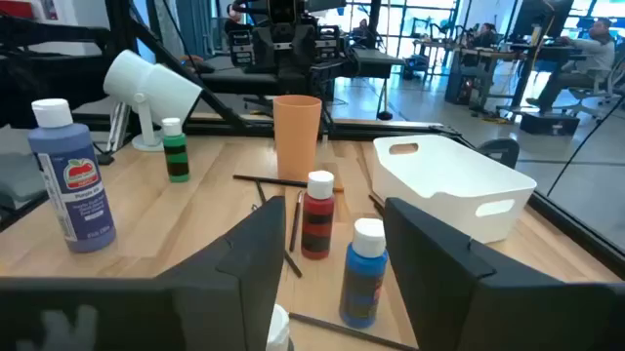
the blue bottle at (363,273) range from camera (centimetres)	24.9
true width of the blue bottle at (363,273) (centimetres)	3.3
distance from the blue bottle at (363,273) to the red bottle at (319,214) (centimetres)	9.6
